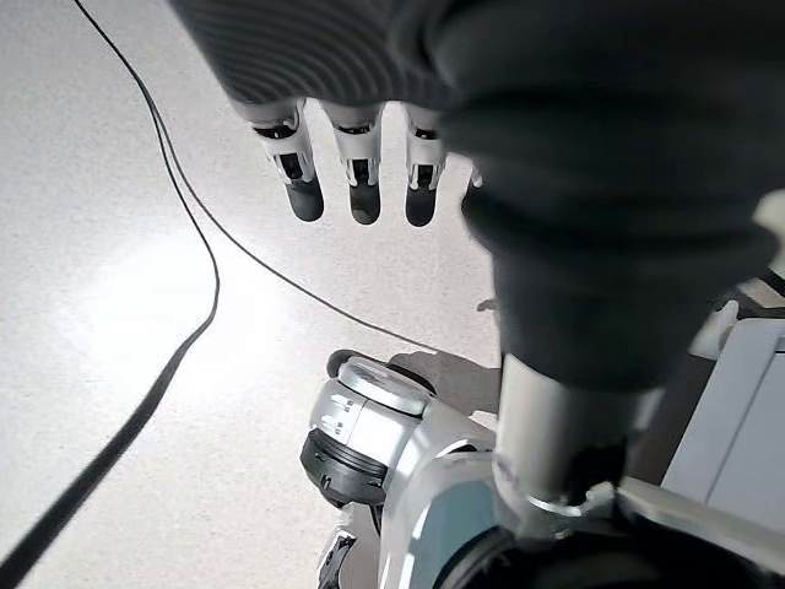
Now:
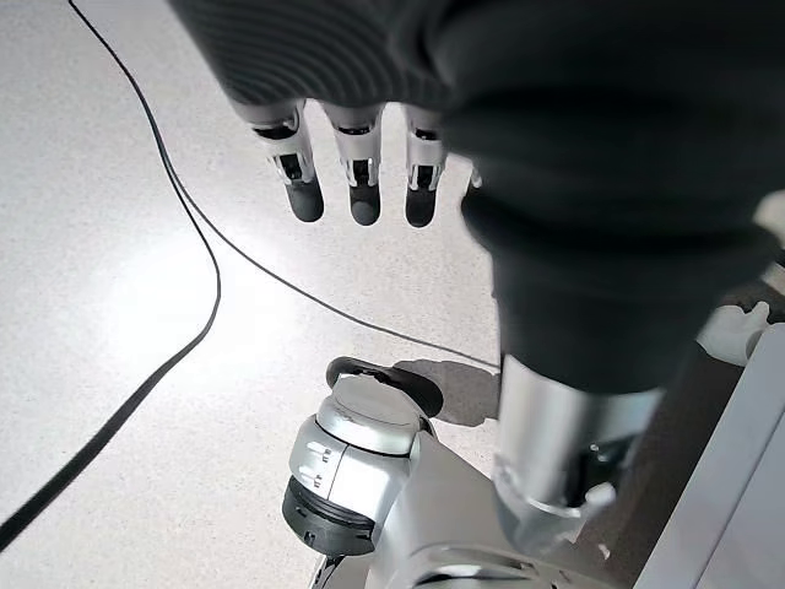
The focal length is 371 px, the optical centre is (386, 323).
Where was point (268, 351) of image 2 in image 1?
[270, 347]
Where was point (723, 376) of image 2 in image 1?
[696, 369]
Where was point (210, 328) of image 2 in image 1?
[212, 320]
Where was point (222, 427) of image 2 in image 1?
[224, 422]
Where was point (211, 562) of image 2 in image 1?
[210, 558]
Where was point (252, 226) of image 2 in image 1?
[256, 226]
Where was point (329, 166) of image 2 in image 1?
[329, 165]
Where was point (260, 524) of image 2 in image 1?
[260, 518]
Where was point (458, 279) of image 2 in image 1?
[453, 279]
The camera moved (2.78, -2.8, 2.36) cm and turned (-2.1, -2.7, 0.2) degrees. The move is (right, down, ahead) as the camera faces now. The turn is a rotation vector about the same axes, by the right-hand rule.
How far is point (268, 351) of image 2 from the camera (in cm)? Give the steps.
Match in image 1: (270, 347)
Lens distortion: small
Without the rotation = (270, 347) rotated by (2.1, 2.7, -0.2) degrees = (289, 334)
Shift in x = 289 - 268 = 21 px
Pixels from centre = 289 - 386 = -97 px
Depth = (focal length × move right - pixels from centre × move ahead) / shift = (371 × 2.78 - (-97) × 2.36) / 21 = (1031.38 - (-228.92)) / 21 = 1260.3 / 21 = 60.0 cm
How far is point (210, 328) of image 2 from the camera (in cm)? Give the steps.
Match in image 1: (212, 320)
Lens distortion: small
Without the rotation = (212, 320) rotated by (2.1, 2.7, -0.2) degrees = (233, 307)
Shift in x = 233 - 210 = 23 px
Pixels from centre = 233 - 386 = -153 px
Depth = (focal length × move right - pixels from centre × move ahead) / shift = (371 × 2.78 - (-153) × 2.36) / 23 = (1031.38 - (-361.08)) / 23 = 1392.46 / 23 = 60.5 cm
